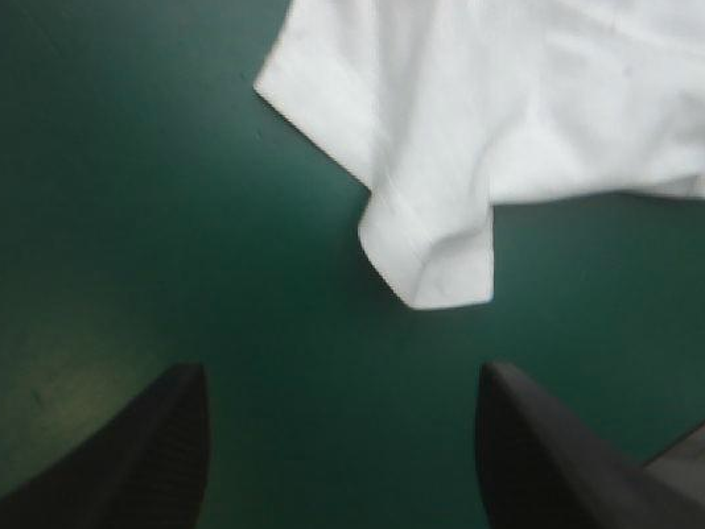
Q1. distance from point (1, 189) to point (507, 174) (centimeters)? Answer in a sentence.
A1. Point (507, 174) lies at a distance from point (1, 189) of about 19.1 cm.

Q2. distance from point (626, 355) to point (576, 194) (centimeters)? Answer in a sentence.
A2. The distance of point (626, 355) from point (576, 194) is about 6.8 cm.

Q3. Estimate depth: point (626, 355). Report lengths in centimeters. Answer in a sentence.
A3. As far as I can tell, point (626, 355) is 26.6 cm from the camera.

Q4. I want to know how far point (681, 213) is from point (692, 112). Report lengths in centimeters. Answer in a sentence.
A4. In the real scene, point (681, 213) and point (692, 112) are separated by 3.9 cm, point to point.

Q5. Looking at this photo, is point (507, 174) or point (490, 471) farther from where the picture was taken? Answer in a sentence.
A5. Given point (507, 174) and point (490, 471), the farther one from the lens is point (507, 174).

